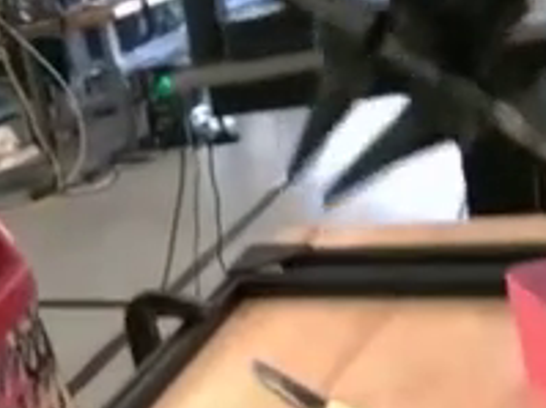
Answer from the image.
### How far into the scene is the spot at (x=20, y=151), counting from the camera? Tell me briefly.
Looks like 513.3 cm.

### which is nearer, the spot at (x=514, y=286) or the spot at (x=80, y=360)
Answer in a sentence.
The spot at (x=514, y=286) sits closer.

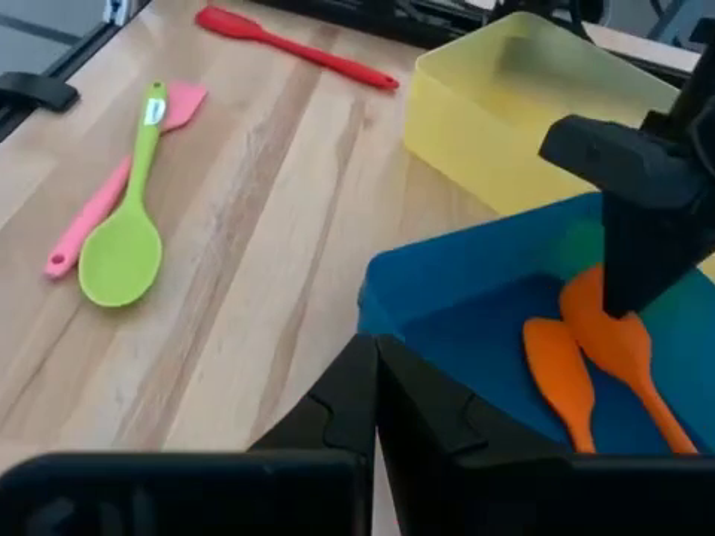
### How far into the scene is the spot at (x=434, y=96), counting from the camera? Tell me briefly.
Looks like 36.3 cm.

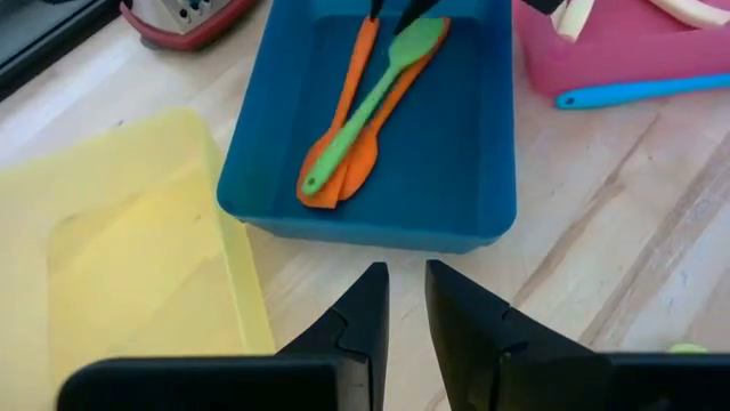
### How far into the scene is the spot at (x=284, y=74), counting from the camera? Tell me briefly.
Looks like 30.8 cm.

